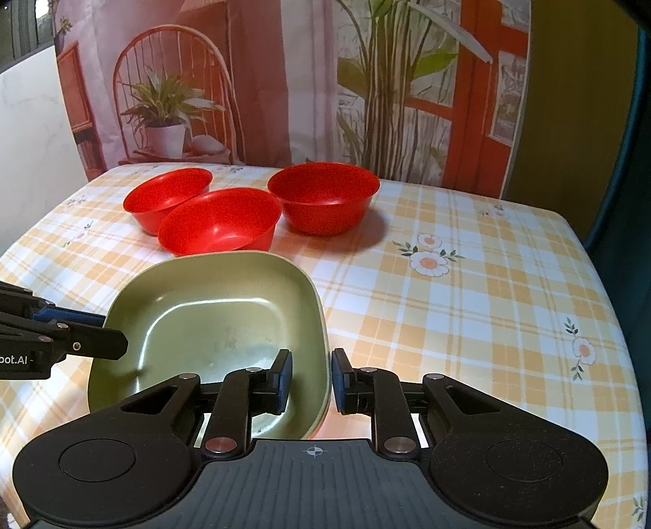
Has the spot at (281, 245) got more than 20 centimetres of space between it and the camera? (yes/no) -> yes
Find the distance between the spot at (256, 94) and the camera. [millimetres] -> 474 millimetres
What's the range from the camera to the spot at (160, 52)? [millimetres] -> 443 millimetres
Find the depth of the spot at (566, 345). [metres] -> 0.195 metres
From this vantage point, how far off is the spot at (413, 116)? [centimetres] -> 40.5 centimetres
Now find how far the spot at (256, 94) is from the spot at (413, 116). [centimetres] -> 28.5 centimetres
